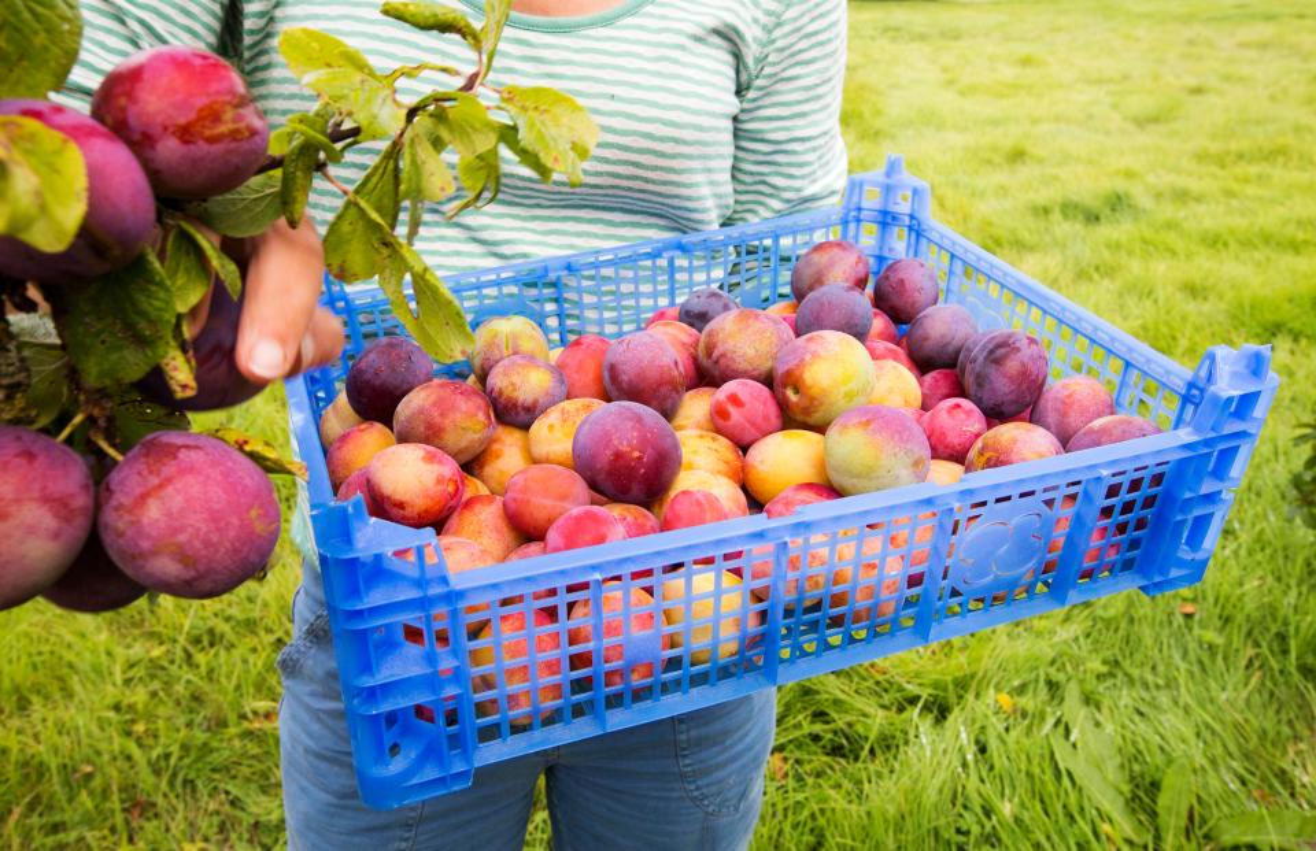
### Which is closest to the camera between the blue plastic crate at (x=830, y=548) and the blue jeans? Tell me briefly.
Closer: the blue plastic crate

